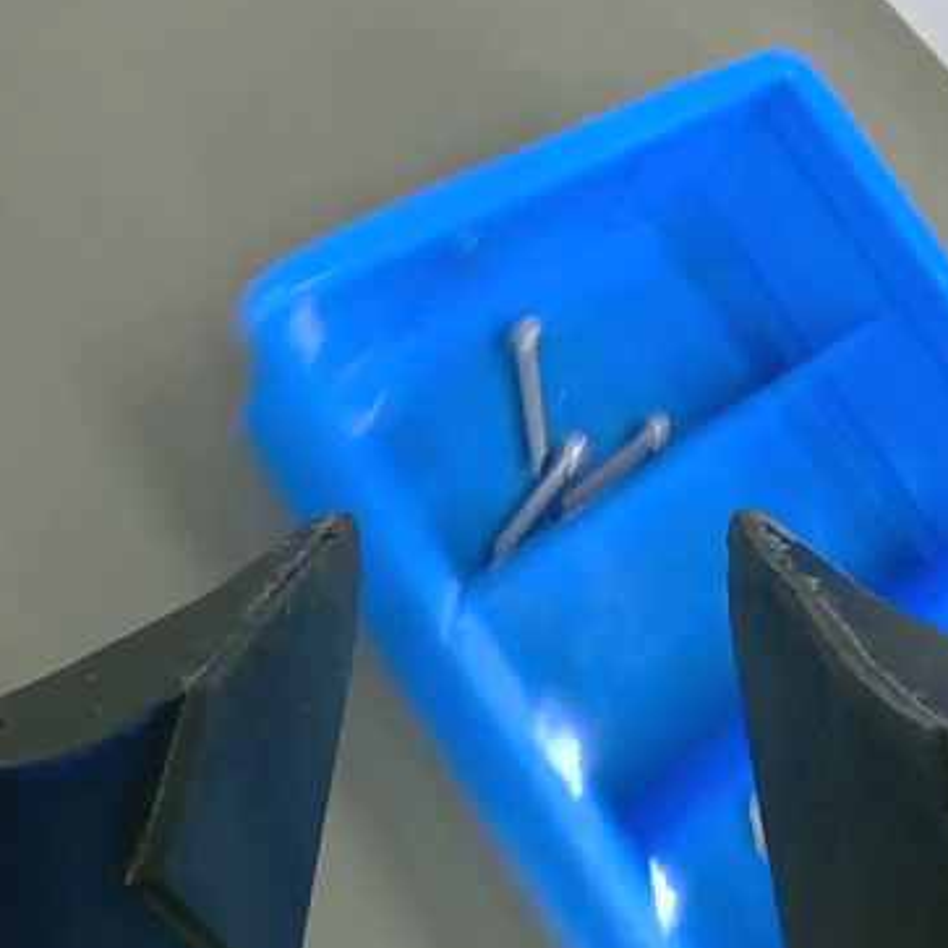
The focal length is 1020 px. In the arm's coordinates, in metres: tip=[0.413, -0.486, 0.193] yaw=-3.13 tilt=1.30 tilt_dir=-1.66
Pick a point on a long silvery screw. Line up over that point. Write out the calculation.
Long silvery screw: pixel (528, 332)
Where the gripper would land: (411, 646)
Offset right in the picture: about 0.047 m
Offset up in the picture: about 0.118 m
Picture right, in the arm's axes = (cos(yaw), sin(yaw)) = (cos(-3.13), sin(-3.13)) = (-1.000, -0.012)
Picture up, in the arm's axes = (-sin(yaw), cos(yaw)) = (0.012, -1.000)
Move = offset right * picture right + offset up * picture up = 0.047 * (-1.000, -0.012) + 0.118 * (0.012, -1.000) = (-0.046, -0.119) m
Target = tip + move = (0.413, -0.486) + (-0.046, -0.119) = (0.367, -0.605) m
Distance to move = sqrt((-0.046)^2 + (-0.119)^2) = 0.128 m
Lined up already (within 0.02 m)? 0.128 >= 0.02, so no
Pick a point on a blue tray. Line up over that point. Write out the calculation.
Blue tray: pixel (724, 267)
Where the gripper would land: (411, 646)
Offset right in the picture: about 0.124 m
Offset up in the picture: about 0.159 m
Picture right, in the arm's axes = (cos(yaw), sin(yaw)) = (cos(-3.13), sin(-3.13)) = (-1.000, -0.012)
Picture up, in the arm's axes = (-sin(yaw), cos(yaw)) = (0.012, -1.000)
Move = offset right * picture right + offset up * picture up = 0.124 * (-1.000, -0.012) + 0.159 * (0.012, -1.000) = (-0.122, -0.160) m
Target = tip + move = (0.413, -0.486) + (-0.122, -0.160) = (0.291, -0.646) m
Distance to move = sqrt((-0.122)^2 + (-0.160)^2) = 0.201 m
Lined up already (within 0.02 m)? 0.201 >= 0.02, so no
